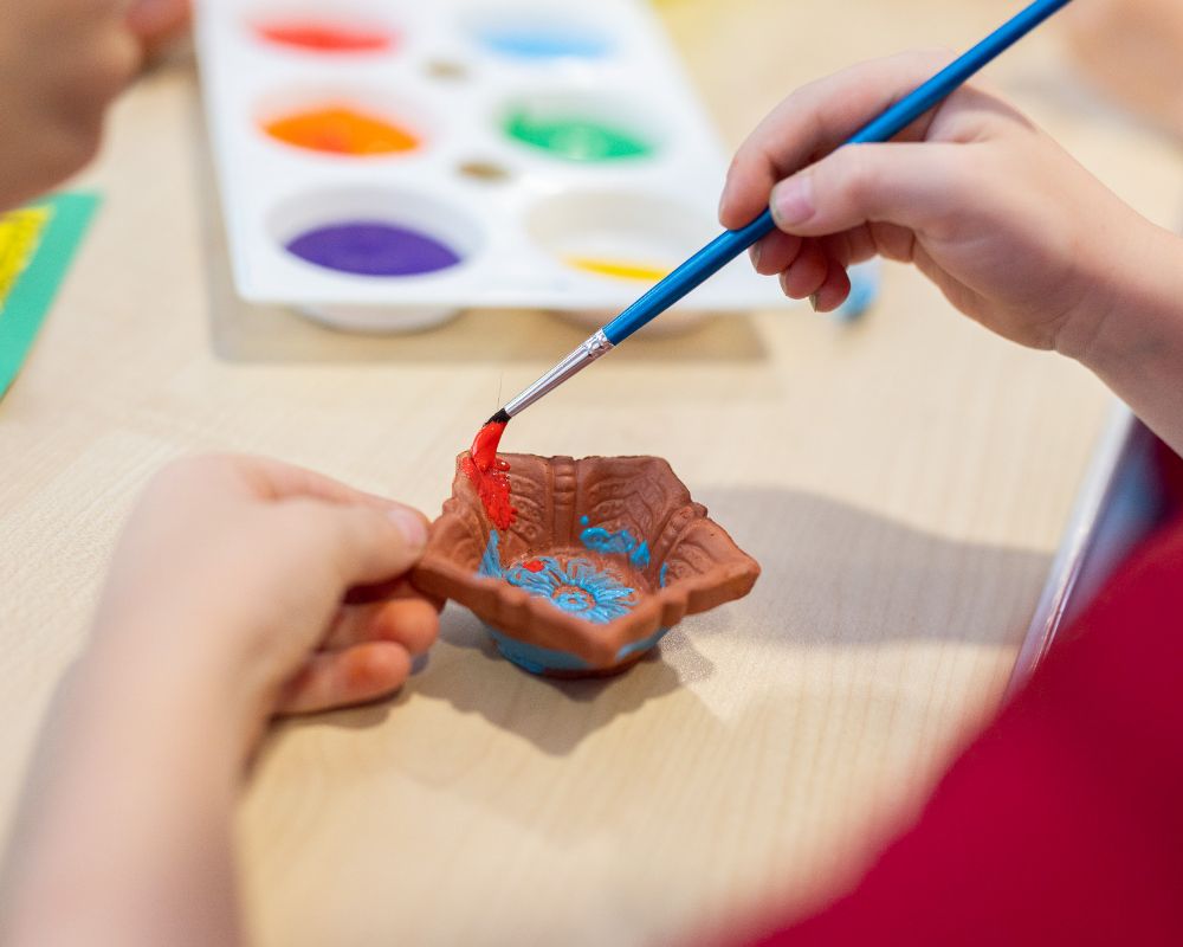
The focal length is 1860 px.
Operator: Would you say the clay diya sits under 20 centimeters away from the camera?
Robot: No
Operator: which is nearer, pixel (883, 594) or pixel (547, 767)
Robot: Comparing pixel (883, 594) and pixel (547, 767), the smaller distance from the camera belongs to pixel (547, 767).
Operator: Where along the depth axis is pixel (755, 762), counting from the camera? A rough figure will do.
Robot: The depth of pixel (755, 762) is 37 centimeters.
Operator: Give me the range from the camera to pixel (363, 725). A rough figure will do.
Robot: Along the camera's viewing axis, pixel (363, 725) is 37 centimeters out.
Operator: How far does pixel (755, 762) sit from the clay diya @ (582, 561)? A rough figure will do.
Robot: The 3D distance between the clay diya @ (582, 561) and pixel (755, 762) comes to 6 centimeters.
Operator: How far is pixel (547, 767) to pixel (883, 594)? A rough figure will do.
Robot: Taking depth into account, pixel (547, 767) and pixel (883, 594) are 10 centimeters apart.
